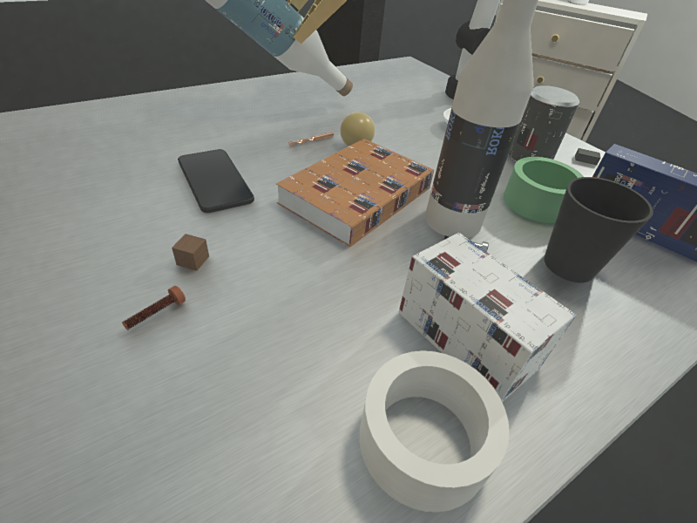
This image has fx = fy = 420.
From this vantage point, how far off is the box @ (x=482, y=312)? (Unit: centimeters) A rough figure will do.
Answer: about 34 cm
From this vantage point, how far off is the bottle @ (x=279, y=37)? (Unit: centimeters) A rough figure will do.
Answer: about 65 cm
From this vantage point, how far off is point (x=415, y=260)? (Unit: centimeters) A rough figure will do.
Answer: about 38 cm
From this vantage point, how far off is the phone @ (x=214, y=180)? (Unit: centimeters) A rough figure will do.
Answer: about 58 cm
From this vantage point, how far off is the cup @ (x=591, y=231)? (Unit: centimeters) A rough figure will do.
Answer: about 44 cm
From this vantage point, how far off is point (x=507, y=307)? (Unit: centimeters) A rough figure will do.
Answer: about 34 cm
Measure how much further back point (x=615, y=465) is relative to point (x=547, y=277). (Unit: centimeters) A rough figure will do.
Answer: about 52 cm
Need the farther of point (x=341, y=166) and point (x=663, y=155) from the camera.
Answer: point (x=663, y=155)
